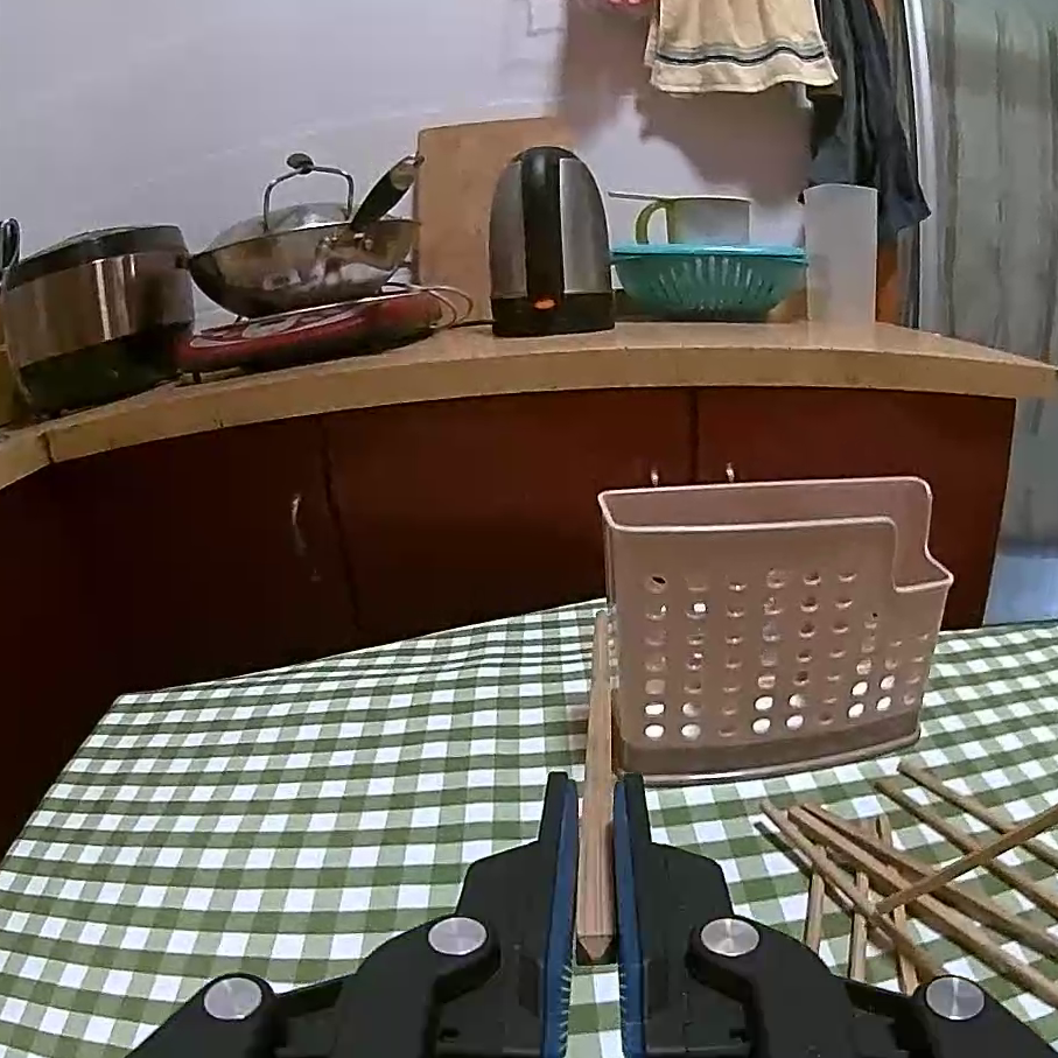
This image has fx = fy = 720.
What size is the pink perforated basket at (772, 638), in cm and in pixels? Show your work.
Real size ≈ 15.7 cm
Edges: (772, 481), (788, 773)
Size in pixels = √((788 - 772)² + (773 - 481)²) = 292 px
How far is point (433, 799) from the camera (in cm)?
37.2
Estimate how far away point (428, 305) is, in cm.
87.6
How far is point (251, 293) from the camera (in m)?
0.742
